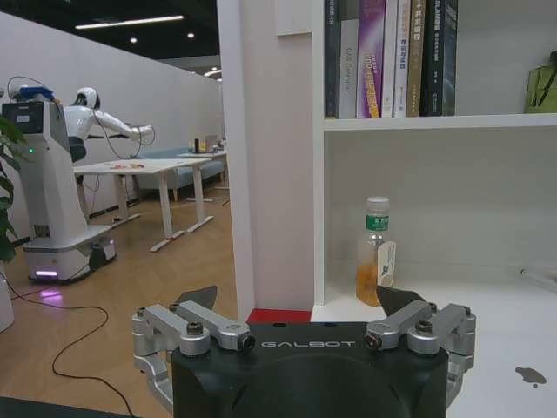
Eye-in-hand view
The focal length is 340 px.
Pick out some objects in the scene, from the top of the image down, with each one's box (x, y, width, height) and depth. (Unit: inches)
- purple book: [357, 0, 29, 118], 22.0 in
- white book: [393, 0, 18, 118], 22.1 in
- white book: [381, 0, 18, 118], 22.0 in
- brown book: [406, 0, 20, 117], 20.7 in
- black book: [325, 0, 15, 118], 23.1 in
- black book: [420, 0, 38, 116], 21.5 in
- white book: [339, 18, 20, 100], 23.4 in
- blue sofa: [137, 146, 87, 53], 202.8 in
- white table: [176, 150, 53, 40], 181.1 in
- white table: [74, 158, 140, 94], 123.3 in
- plastic bottle: [356, 197, 37, 110], 23.8 in
- white table: [312, 263, 245, 155], 23.1 in

